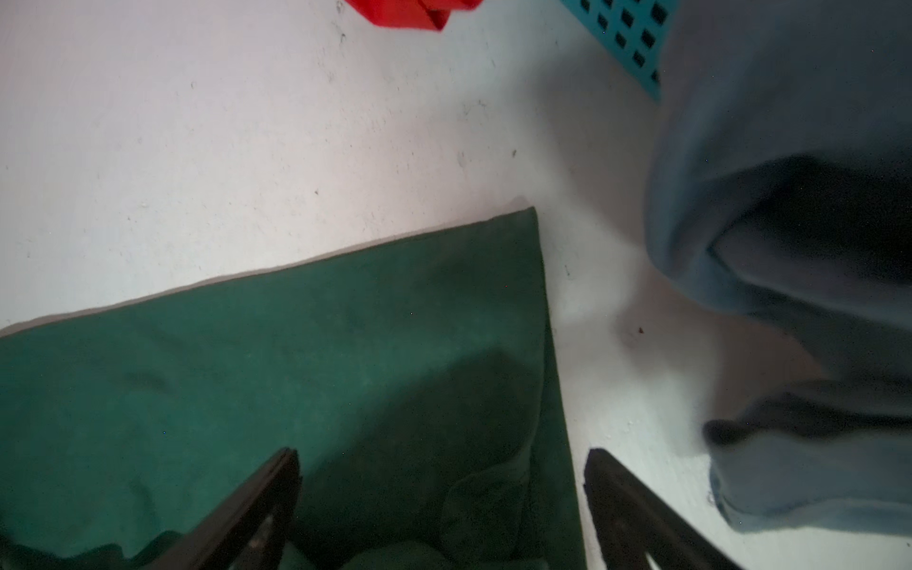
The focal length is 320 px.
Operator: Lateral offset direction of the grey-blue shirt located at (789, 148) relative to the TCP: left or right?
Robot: Easy: right.
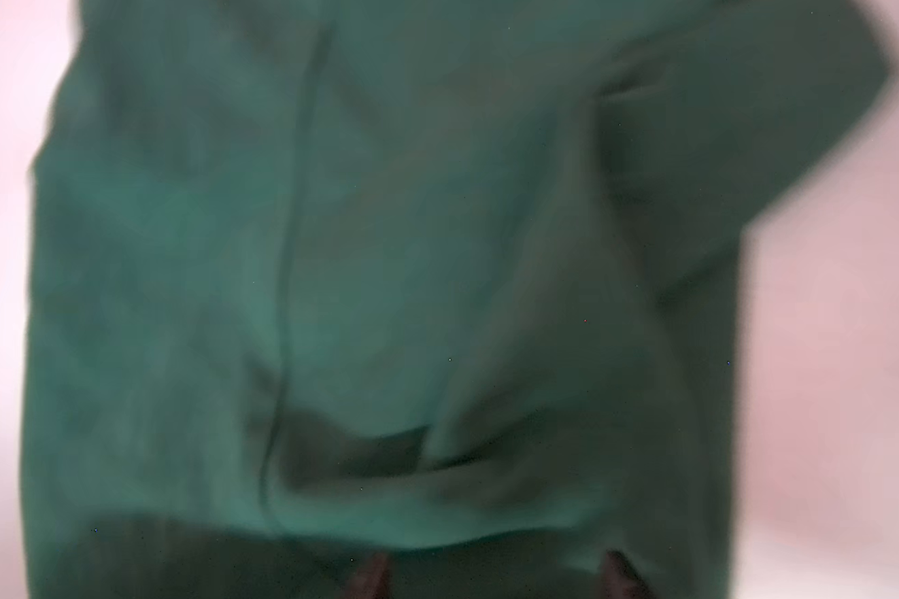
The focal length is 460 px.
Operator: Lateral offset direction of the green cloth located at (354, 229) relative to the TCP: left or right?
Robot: Easy: left.
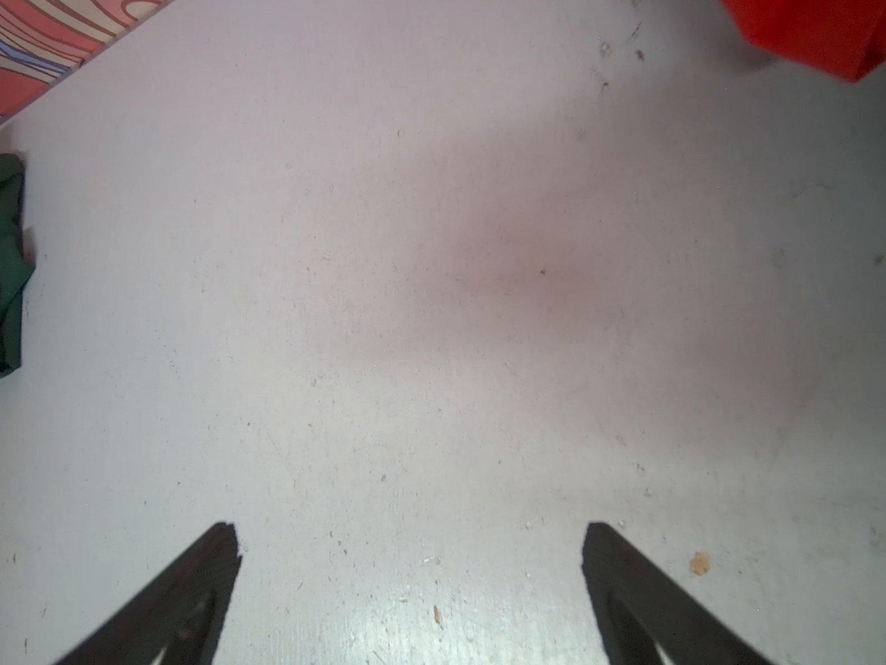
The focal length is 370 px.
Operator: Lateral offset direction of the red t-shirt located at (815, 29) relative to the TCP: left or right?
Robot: Easy: right.
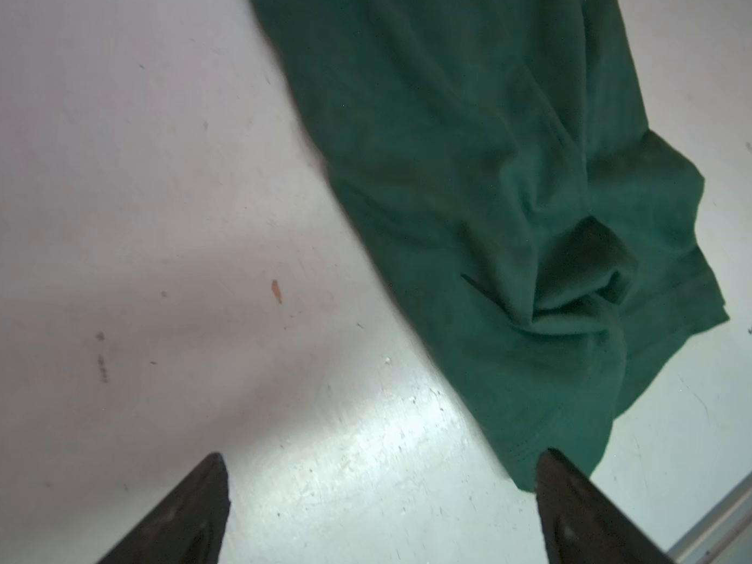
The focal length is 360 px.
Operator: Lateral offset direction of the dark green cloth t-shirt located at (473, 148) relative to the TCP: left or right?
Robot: Easy: right.
